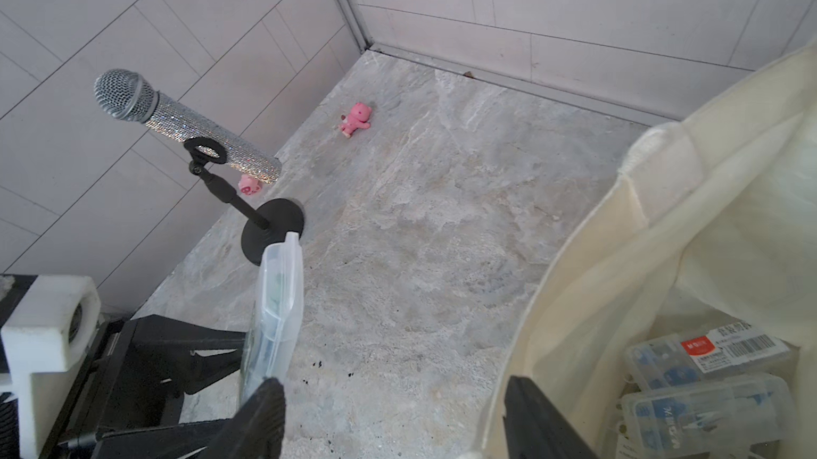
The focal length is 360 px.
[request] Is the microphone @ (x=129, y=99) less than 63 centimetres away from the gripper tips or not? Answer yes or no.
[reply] yes
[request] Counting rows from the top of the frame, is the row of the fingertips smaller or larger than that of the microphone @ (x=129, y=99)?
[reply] larger
